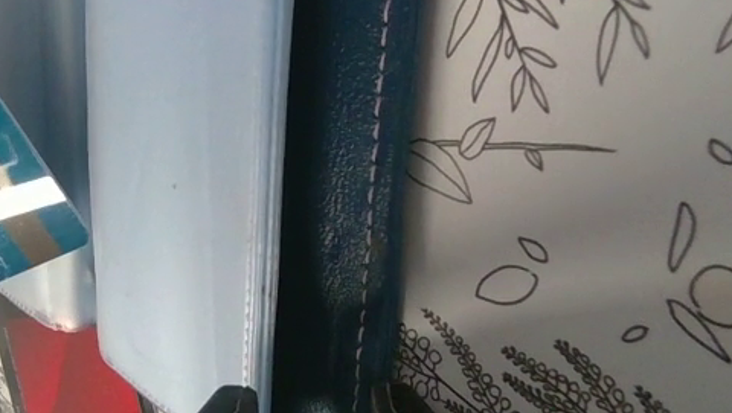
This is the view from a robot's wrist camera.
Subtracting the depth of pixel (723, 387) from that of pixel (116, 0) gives 4 centimeters.
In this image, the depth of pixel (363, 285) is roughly 9 centimeters.
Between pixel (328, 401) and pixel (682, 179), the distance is 6 centimeters.
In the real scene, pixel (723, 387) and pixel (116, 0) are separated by 10 centimeters, point to point.
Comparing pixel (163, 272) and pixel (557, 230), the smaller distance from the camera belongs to pixel (557, 230).
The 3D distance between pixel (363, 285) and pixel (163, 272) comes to 4 centimeters.
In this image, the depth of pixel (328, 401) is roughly 10 centimeters.
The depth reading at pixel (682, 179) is 7 centimeters.
